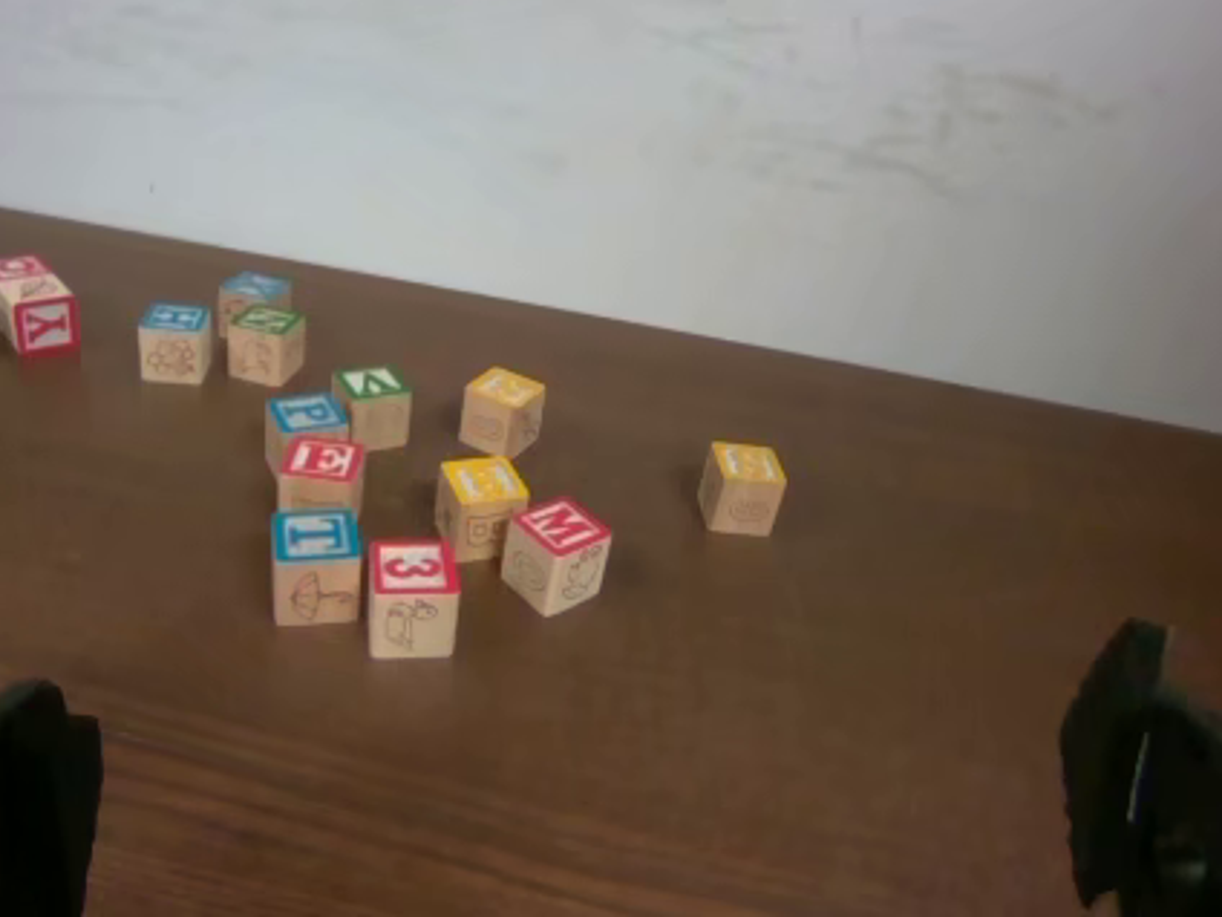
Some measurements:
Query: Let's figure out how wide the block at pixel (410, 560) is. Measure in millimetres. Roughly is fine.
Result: 31
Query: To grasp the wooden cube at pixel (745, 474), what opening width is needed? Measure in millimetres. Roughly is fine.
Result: 36
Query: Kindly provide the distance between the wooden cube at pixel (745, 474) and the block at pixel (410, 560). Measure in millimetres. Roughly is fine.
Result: 166
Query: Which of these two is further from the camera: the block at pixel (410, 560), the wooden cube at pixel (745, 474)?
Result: wooden cube
